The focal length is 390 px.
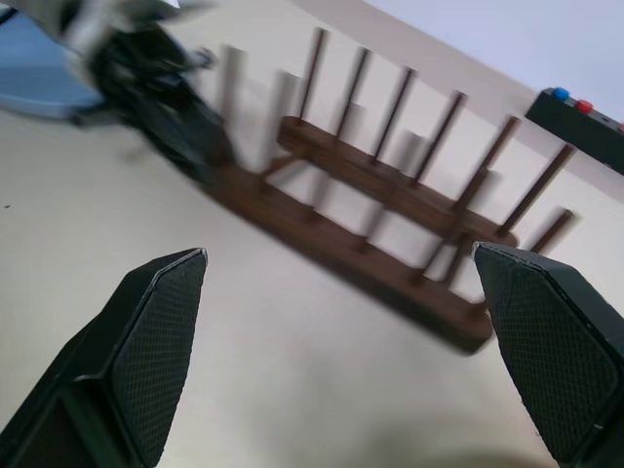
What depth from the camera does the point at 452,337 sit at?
0.23m

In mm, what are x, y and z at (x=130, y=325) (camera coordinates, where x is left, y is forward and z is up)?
(30, 64, -16)

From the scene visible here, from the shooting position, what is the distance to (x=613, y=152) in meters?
0.48

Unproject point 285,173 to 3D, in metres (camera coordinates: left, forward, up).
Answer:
(0.018, 0.317, 0.049)

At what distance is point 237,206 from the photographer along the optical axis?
0.868ft

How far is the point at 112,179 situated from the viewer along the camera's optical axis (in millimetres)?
260

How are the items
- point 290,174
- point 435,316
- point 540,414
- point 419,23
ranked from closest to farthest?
1. point 540,414
2. point 435,316
3. point 290,174
4. point 419,23

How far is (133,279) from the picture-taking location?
0.244 ft

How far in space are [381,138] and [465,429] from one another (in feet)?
0.87

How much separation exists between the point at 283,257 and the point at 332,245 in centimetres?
3.4

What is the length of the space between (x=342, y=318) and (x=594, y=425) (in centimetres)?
16.8

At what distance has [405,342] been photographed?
22.3cm

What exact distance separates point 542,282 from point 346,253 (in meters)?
0.18

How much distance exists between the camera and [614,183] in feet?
1.46

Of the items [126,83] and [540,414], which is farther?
[126,83]

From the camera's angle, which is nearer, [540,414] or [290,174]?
[540,414]

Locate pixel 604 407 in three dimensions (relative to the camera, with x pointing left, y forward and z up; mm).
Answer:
(-47, 60, -28)

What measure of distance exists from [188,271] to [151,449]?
1.42 inches

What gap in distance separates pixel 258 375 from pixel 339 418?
4.4cm

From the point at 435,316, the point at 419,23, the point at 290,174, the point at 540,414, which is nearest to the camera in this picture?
the point at 540,414

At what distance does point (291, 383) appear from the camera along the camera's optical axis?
0.629ft

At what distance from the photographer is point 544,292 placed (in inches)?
2.90

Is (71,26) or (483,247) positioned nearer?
(483,247)
